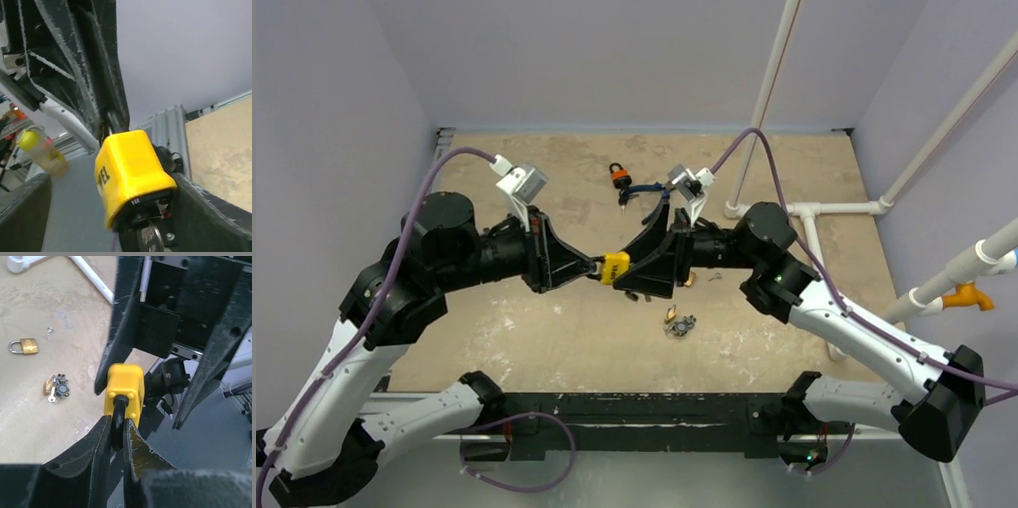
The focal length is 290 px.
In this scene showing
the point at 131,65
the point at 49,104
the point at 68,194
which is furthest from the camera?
the point at 68,194

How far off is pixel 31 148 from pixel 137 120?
31.9 cm

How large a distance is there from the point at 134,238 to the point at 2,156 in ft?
6.77

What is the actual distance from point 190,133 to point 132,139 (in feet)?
1.92

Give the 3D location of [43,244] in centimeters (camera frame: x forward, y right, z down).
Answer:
(70.2, -20.9, 30.1)

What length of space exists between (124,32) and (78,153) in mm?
417

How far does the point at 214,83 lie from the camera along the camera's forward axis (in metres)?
0.74

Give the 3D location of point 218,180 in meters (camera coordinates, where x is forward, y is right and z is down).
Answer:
(0.559, 0.179, 0.107)

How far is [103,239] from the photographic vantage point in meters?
0.61

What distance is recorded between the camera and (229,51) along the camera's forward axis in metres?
0.68

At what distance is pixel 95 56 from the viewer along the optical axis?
0.16m

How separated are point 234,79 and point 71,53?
2.129 ft

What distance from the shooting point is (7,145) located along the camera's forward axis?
1838mm

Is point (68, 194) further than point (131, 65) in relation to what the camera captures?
Yes

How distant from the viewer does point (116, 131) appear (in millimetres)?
156

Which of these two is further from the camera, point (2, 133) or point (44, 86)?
point (2, 133)

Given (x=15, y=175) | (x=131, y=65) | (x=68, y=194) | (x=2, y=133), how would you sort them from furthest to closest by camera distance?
(x=2, y=133) → (x=15, y=175) → (x=68, y=194) → (x=131, y=65)

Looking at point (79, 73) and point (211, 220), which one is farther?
point (79, 73)

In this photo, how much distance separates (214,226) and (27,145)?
77.1 centimetres

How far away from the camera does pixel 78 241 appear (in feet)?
2.12

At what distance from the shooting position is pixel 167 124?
763 mm

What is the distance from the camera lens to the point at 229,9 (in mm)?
620

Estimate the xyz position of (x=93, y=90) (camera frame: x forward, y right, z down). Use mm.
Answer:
(156, -18, -19)
